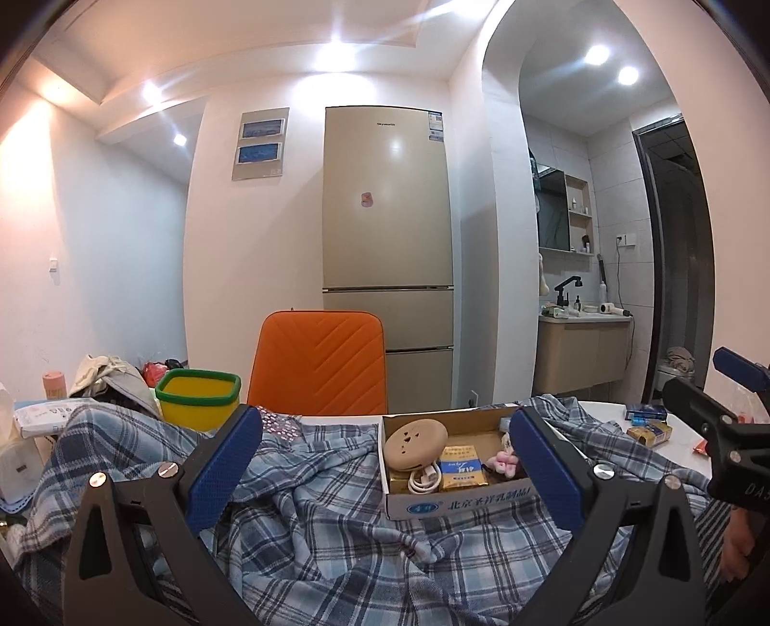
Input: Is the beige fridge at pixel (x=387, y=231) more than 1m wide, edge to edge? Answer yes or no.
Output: No
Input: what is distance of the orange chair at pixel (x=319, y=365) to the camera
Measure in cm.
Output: 71.8cm
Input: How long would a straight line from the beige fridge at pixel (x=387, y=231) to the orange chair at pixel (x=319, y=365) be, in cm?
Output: 61.8cm
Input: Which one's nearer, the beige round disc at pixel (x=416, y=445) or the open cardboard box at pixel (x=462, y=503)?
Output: The open cardboard box
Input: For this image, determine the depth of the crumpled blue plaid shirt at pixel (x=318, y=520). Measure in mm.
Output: 229mm
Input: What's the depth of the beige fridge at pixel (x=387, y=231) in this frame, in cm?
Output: 109.9cm
